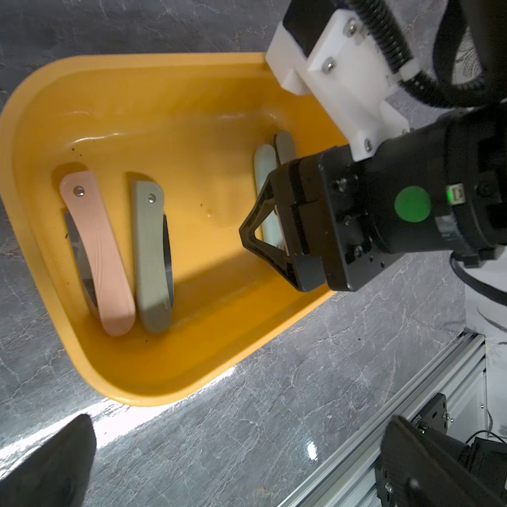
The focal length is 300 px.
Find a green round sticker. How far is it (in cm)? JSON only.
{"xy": [413, 204], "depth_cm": 13.0}
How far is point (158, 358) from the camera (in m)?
0.19
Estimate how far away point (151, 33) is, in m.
0.21
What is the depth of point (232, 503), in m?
0.27
